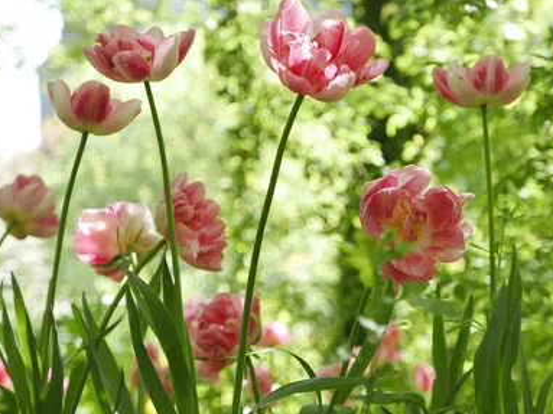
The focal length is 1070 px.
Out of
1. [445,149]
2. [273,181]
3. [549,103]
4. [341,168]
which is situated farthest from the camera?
[341,168]

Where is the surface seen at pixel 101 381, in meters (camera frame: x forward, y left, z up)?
(0.89, 0.15, -0.15)

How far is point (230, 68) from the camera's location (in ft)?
9.10

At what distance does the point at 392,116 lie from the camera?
7.90ft

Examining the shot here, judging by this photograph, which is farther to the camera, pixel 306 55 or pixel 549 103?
pixel 549 103

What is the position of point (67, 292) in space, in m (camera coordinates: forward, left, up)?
(8.56, 1.68, -0.68)

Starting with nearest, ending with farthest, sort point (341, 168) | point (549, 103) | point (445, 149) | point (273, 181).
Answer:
point (273, 181)
point (549, 103)
point (445, 149)
point (341, 168)

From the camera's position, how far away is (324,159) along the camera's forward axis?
105 inches

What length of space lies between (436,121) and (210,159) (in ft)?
25.6

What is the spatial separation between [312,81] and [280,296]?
80.4 inches

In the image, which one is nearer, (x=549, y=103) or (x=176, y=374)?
(x=176, y=374)

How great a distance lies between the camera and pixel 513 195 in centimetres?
169

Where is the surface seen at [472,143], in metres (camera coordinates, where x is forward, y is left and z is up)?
(1.92, -0.35, 0.11)

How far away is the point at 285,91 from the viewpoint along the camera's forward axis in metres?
2.83

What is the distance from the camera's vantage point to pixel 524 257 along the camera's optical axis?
180 cm

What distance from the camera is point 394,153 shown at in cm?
302

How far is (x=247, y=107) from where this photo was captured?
2.82 m

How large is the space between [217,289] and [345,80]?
4.11 m

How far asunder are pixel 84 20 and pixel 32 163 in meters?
7.95

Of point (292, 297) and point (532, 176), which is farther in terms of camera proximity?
point (292, 297)

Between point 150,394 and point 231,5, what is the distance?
2299mm

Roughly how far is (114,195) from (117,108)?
31.3ft

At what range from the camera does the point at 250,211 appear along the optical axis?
2.92 m
